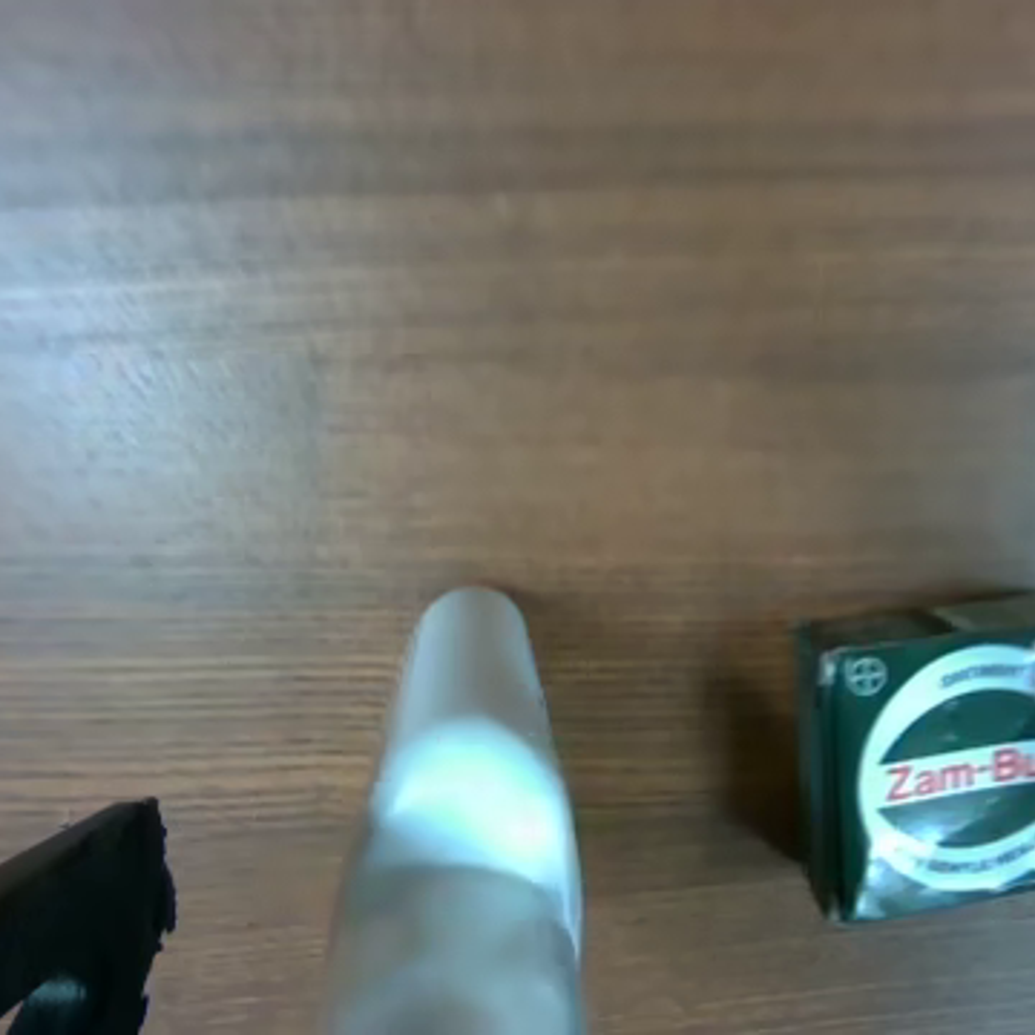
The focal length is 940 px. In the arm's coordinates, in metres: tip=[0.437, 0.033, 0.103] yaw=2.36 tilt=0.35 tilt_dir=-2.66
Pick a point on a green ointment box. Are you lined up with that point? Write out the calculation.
Green ointment box: at (950, 691)
Going straight down, the gripper lands at: (561, 604)
Gap right in the picture ≈ 0.081 m
Gap up in the picture ≈ -0.014 m
Picture right, in the arm's axes = (cos(yaw), sin(yaw)) = (cos(2.36), sin(2.36)) = (-0.710, 0.704)
Picture up, in the arm's axes = (-sin(yaw), cos(yaw)) = (-0.704, -0.710)
Move = gap right * picture right + gap up * picture up = 0.081 * (-0.710, 0.704) + (-0.014) * (-0.704, -0.710) = (-0.048, 0.067) m
Target = tip + move = (0.437, 0.033) + (-0.048, 0.067) = (0.389, 0.100) m
Distance to move = sqrt((-0.048)^2 + 0.067^2) = 0.082 m
Lined up (within 0.02 m)? 0.082 >= 0.02, so no
